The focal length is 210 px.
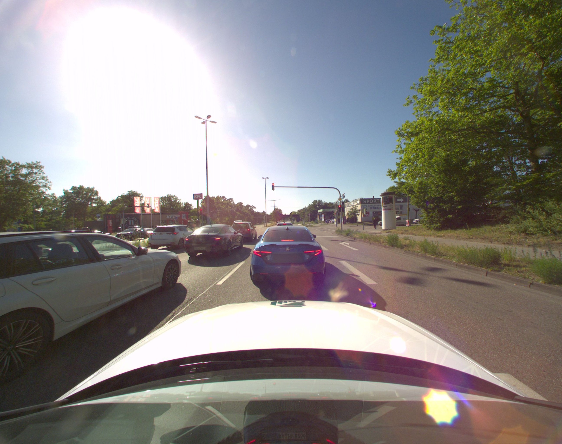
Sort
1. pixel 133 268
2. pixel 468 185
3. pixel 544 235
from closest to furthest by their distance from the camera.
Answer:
pixel 133 268 → pixel 544 235 → pixel 468 185

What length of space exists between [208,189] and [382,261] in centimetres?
2308

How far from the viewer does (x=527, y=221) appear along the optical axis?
375 inches

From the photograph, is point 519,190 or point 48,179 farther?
point 48,179

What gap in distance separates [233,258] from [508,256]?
369 inches

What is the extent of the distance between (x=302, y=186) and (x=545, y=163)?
18.1 metres

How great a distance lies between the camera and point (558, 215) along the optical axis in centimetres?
853

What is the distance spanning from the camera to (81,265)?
2.87m

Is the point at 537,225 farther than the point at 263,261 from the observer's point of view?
Yes

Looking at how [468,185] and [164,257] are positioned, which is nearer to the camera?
[164,257]

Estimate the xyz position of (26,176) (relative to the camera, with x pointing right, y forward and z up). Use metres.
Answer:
(-25.41, 20.69, 4.32)

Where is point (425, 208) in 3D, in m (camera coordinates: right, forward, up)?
(10.59, 15.90, 0.93)

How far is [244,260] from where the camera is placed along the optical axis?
825 cm

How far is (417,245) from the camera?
9.75m

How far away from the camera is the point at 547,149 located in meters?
10.3

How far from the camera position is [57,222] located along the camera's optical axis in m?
78.6

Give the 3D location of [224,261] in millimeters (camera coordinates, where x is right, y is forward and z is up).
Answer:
(-2406, 8304, -1591)

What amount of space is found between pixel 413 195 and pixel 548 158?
6528mm

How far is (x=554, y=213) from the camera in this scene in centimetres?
870

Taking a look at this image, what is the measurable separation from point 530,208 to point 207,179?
26.8 meters

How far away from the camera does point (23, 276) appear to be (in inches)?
88.5

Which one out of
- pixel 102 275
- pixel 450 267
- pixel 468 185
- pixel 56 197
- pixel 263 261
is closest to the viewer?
pixel 102 275

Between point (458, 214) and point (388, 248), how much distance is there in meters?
7.01
